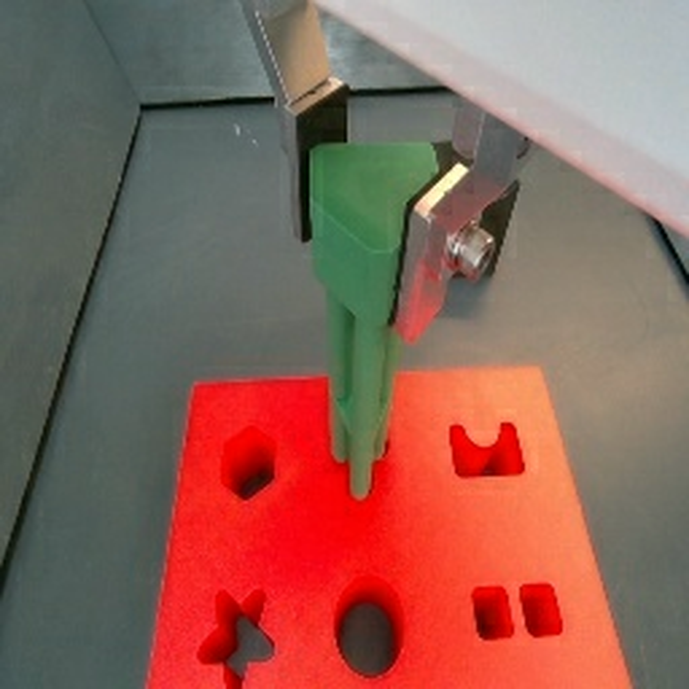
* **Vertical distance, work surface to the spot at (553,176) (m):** 0.000
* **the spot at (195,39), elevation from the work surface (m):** 0.052
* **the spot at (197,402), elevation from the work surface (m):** 0.049
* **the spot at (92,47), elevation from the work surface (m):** 0.066
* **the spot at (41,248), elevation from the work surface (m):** 0.044
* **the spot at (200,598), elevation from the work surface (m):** 0.050
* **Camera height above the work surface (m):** 0.280
